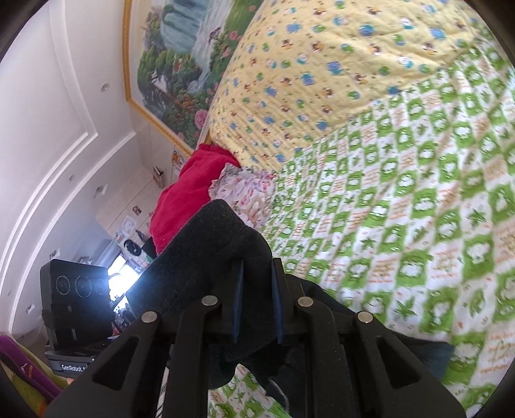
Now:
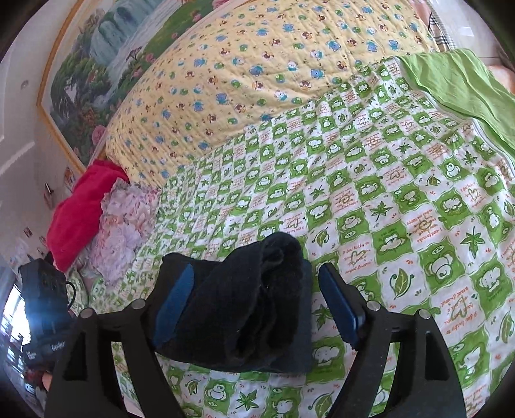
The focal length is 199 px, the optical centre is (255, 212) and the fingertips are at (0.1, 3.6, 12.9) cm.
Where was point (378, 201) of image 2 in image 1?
out of view
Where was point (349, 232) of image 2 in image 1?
out of view
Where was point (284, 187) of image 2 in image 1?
[432, 196]
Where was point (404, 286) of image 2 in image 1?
out of view
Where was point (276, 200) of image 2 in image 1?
[424, 214]
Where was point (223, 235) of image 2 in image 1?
[352, 254]
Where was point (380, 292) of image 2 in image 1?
out of view
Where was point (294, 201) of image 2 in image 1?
[447, 223]
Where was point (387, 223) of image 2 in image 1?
out of view
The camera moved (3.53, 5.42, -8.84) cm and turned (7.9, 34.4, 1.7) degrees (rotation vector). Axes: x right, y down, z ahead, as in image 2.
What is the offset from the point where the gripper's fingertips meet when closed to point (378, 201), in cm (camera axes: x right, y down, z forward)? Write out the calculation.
In image 1: out of view, so can't triangulate
Estimated depth ≈ 21.2 cm
Right of the camera ≈ 15.2 cm
Down from the camera ≈ -1.4 cm
Offset = (right, down, depth) − fingertips = (15.2, -1.4, 21.2) − (0.1, 3.6, 12.9) = (15.1, -5.0, 8.3) cm
Is that point where the fingertips would close? no
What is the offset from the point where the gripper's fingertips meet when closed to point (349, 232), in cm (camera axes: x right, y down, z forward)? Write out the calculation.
In image 1: out of view, so can't triangulate
Estimated depth ≈ 21.4 cm
Right of the camera ≈ 10.9 cm
Down from the camera ≈ 2.4 cm
Offset = (right, down, depth) − fingertips = (10.9, 2.4, 21.4) − (0.1, 3.6, 12.9) = (10.8, -1.2, 8.5) cm
Is that point where the fingertips would close? no
